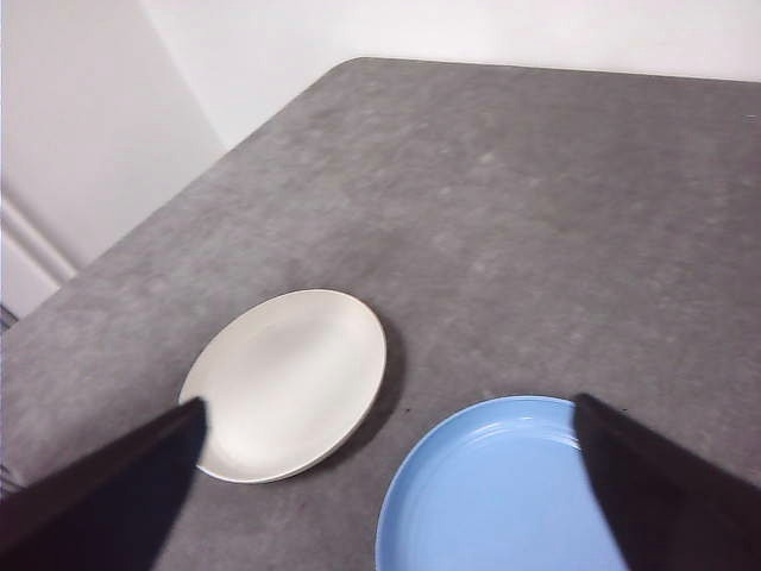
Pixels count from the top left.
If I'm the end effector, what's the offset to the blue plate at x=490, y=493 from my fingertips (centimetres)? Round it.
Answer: About 7 cm right, 20 cm down and 20 cm forward.
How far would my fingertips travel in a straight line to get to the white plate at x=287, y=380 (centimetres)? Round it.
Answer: I'd put it at 40 cm.
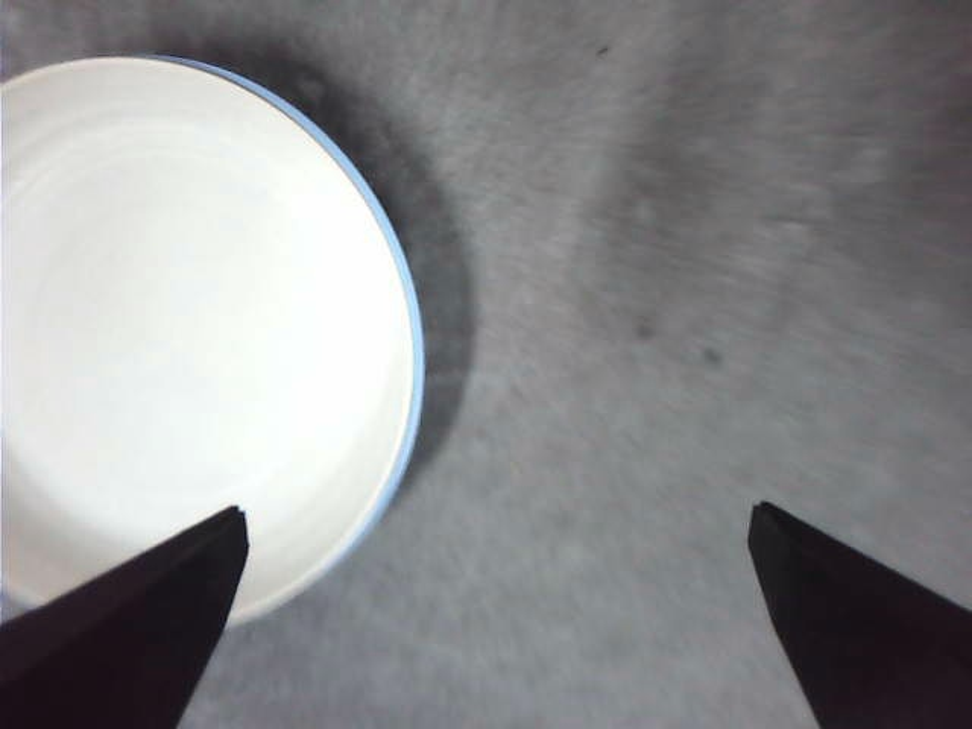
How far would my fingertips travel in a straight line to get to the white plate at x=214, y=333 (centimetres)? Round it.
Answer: I'd put it at 17 cm.
